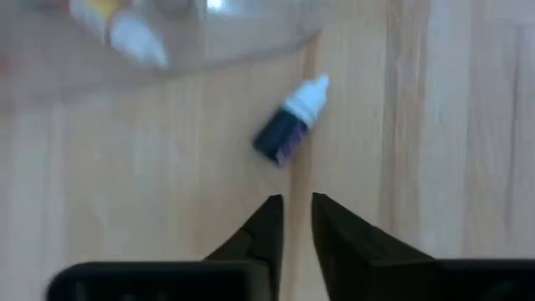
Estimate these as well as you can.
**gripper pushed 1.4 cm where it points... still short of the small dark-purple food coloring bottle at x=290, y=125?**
yes

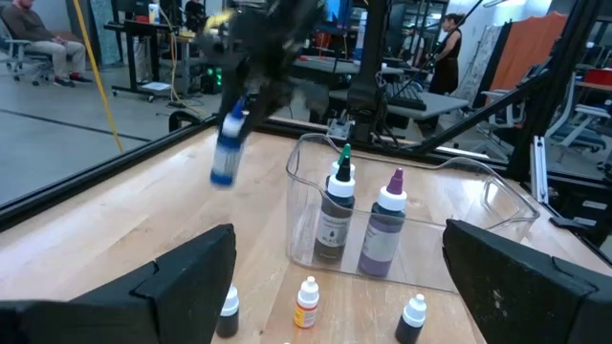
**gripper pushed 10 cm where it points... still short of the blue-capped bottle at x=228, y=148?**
yes

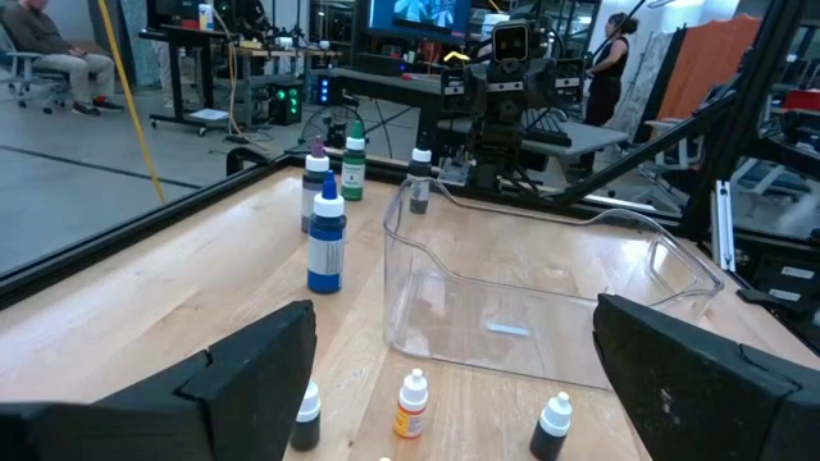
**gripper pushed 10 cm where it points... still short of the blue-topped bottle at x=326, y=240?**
yes

